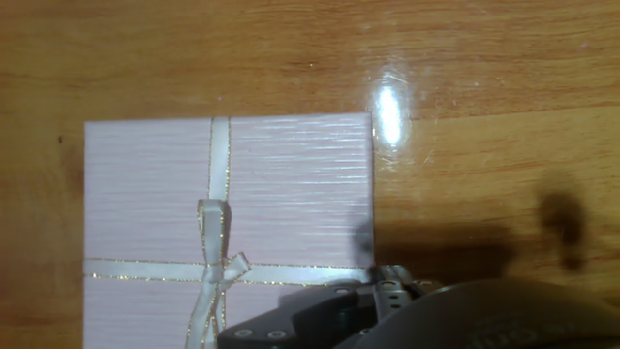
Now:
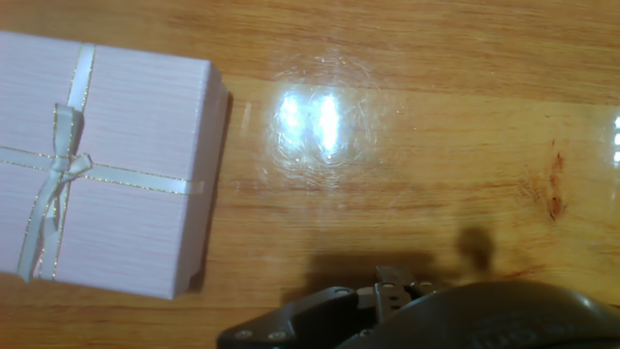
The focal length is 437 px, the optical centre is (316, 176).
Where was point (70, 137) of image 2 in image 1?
[220, 237]
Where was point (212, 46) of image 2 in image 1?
[338, 88]
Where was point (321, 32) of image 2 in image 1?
[467, 47]
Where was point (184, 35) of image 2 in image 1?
[303, 82]
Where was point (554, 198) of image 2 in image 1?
out of view
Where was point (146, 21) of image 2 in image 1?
[258, 75]
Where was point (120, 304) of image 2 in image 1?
out of view
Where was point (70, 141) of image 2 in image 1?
[221, 242]
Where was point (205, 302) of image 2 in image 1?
out of view
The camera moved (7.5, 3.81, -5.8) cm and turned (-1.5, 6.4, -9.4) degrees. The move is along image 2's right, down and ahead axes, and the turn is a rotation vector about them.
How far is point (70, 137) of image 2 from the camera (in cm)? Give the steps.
Match in image 1: (220, 237)
Lens distortion: small
Without the rotation = (220, 237) rotated by (1.5, -6.4, 9.4) degrees = (160, 206)
Parallax in x = 160 - 70 = 90 px
Pixels from centre = 160 - 316 = -156 px
Depth = (focal length × move right - pixels from centre × move ahead) / parallax = (437 × 7.5 - (-156) × (-5.8)) / 90 = (3277.5 - 904.8) / 90 = 2372.7 / 90 = 26.4 cm
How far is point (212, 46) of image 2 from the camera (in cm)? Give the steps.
Match in image 1: (338, 88)
Lens distortion: small
Without the rotation = (338, 88) rotated by (1.5, -6.4, 9.4) degrees = (304, 77)
Parallax in x = 304 - 212 = 92 px
Pixels from centre = 304 - 316 = -12 px
Depth = (focal length × move right - pixels from centre × move ahead) / parallax = (437 × 7.5 - (-12) × (-5.8)) / 92 = (3277.5 - 69.6) / 92 = 3207.9 / 92 = 34.9 cm
